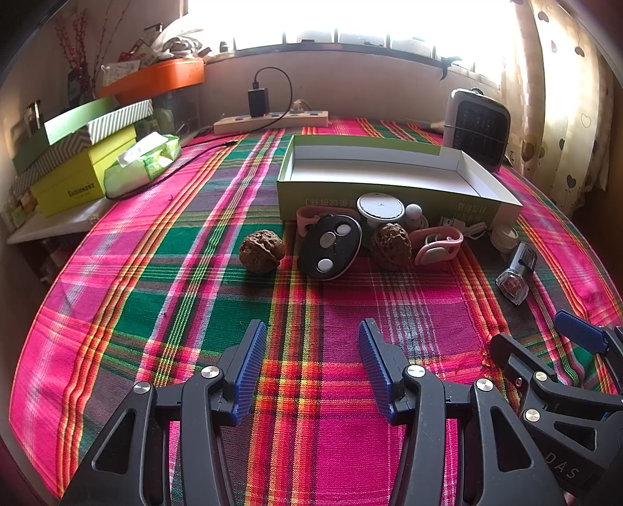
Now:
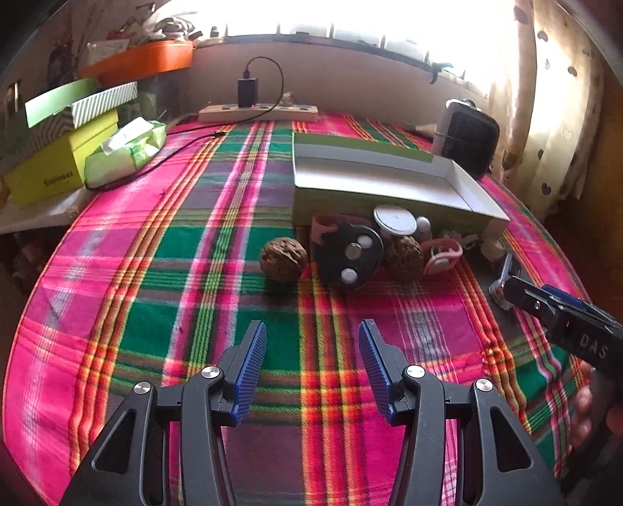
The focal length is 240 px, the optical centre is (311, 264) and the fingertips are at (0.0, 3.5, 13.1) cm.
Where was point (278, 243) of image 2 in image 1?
[255, 235]
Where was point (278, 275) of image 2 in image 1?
[253, 266]
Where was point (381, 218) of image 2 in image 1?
[364, 207]
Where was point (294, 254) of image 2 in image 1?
[267, 244]
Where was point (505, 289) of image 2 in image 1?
[517, 281]
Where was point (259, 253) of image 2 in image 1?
[240, 246]
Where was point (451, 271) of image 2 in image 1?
[451, 262]
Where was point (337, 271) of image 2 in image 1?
[315, 261]
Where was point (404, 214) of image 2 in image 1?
[392, 201]
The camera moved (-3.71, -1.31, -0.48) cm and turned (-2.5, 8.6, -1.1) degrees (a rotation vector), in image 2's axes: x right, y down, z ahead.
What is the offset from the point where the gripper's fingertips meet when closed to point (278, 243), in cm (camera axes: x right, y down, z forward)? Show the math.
Same point in image 1: (255, 235)
Lens distortion: small
Without the rotation = (255, 235) rotated by (2.5, -8.6, 1.1) degrees = (216, 221)
Shift in x = 216 - 278 = -62 px
Pixels from centre = 216 - 311 = -95 px
Depth = (focal length * move right - pixels from centre * move ahead) / shift = (240 * (-3.71) - (-95) * (-0.48)) / (-62) = (-890.4 - 45.6) / (-62) = -936 / (-62) = 15.1 cm
Right of the camera = (x - centre x) * depth / focal length = (278 - 311) * 15.1 / 240 = -2.1 cm
Down from the camera = (y - centre y) * depth / focal length = (243 - 264) * 15.1 / 240 = -1.3 cm
Offset = (right, down, depth) - fingertips = (-2.1, -1.3, 15.1) - (0.0, 3.5, 13.1) = (-2.1, -4.8, 2.0) cm
Would closing now pinch that exact spot? no
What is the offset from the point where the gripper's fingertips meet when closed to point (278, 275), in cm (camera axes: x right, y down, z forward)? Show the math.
Same point in image 1: (253, 266)
Lens distortion: small
Without the rotation = (253, 266) rotated by (2.5, -8.6, 1.1) degrees = (213, 254)
Shift in x = 213 - 278 = -65 px
Pixels from centre = 213 - 311 = -98 px
Depth = (focal length * move right - pixels from centre * move ahead) / shift = (240 * (-3.71) - (-98) * (-0.48)) / (-65) = (-890.4 - 47.04) / (-65) = -937.44 / (-65) = 14.4 cm
Right of the camera = (x - centre x) * depth / focal length = (278 - 311) * 14.4 / 240 = -2.0 cm
Down from the camera = (y - centre y) * depth / focal length = (275 - 264) * 14.4 / 240 = 0.7 cm
Offset = (right, down, depth) - fingertips = (-2.0, 0.7, 14.4) - (0.0, 3.5, 13.1) = (-2.0, -2.8, 1.3) cm
Would closing now pinch that exact spot? no
